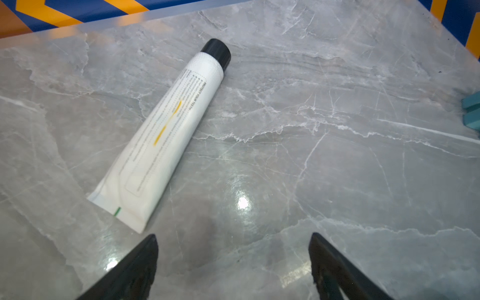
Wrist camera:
Fingertips to the white toothpaste tube at (x=127, y=193), what's the distance? Tell me briefly.
=> The white toothpaste tube at (x=127, y=193) sits 0.094 m from the gripper's fingertips.
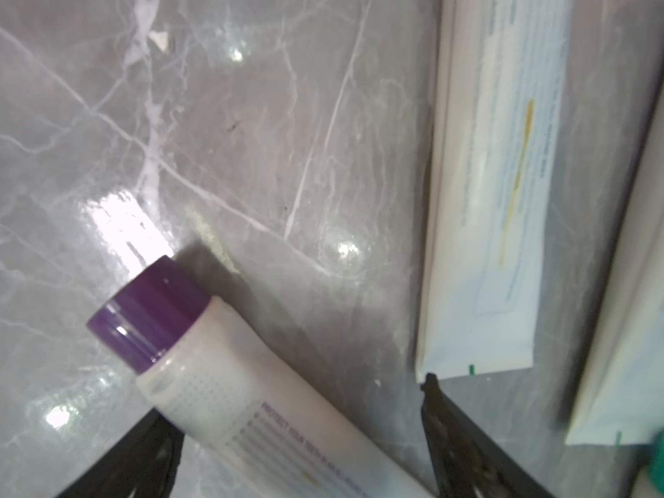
Fingertips to the purple cap at (x=143, y=320), what's the distance? Tell me briefly.
=> The purple cap at (x=143, y=320) sits 0.058 m from the gripper's fingertips.
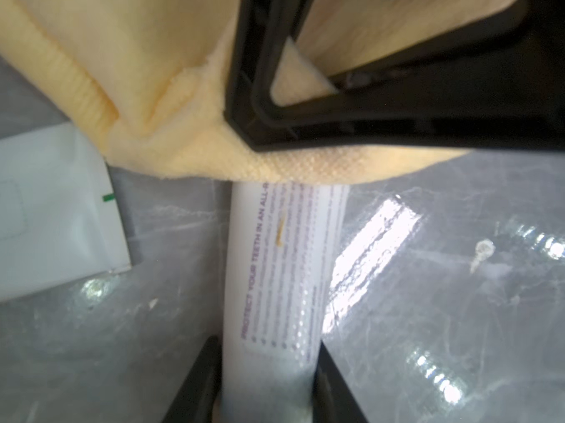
Fingertips to the yellow cloth at (x=111, y=23), what's the distance? Tell me briefly.
=> The yellow cloth at (x=111, y=23) sits 0.105 m from the gripper's fingertips.
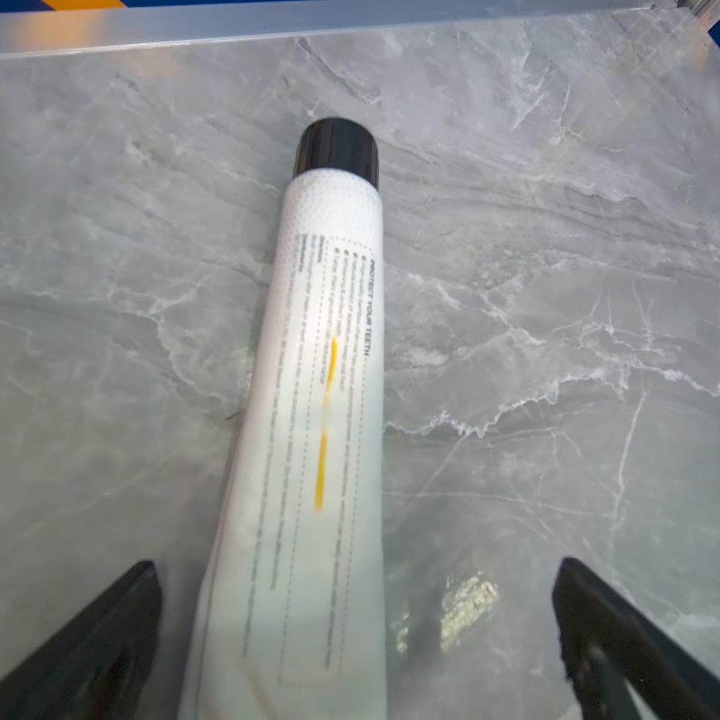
Fingertips to the tube at (x=285, y=656), what's the distance? Tell me briefly.
=> The tube at (x=285, y=656) sits 0.022 m from the gripper's fingertips.
